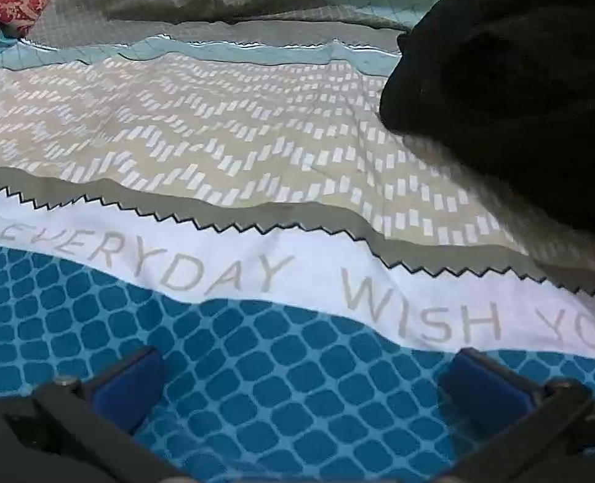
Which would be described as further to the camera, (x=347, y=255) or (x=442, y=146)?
(x=442, y=146)

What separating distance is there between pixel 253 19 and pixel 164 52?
0.620ft

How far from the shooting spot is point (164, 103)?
30.8cm

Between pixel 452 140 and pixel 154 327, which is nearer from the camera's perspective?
pixel 154 327

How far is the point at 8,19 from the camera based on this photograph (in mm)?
526

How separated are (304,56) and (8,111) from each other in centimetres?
29.3

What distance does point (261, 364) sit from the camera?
0.139m

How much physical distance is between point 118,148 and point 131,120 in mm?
39

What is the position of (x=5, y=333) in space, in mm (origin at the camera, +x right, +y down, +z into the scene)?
(-102, 32, 134)

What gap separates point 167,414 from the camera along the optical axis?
12.4 centimetres

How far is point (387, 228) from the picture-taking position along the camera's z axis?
0.662 feet

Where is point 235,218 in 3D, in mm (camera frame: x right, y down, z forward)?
(-27, -10, 199)

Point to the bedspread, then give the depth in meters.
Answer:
(242, 376), 0.136 meters

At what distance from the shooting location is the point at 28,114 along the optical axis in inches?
12.51

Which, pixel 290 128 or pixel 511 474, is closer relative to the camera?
pixel 511 474

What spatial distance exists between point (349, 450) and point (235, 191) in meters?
0.137

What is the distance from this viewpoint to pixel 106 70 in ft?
1.342

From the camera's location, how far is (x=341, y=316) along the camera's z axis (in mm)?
154
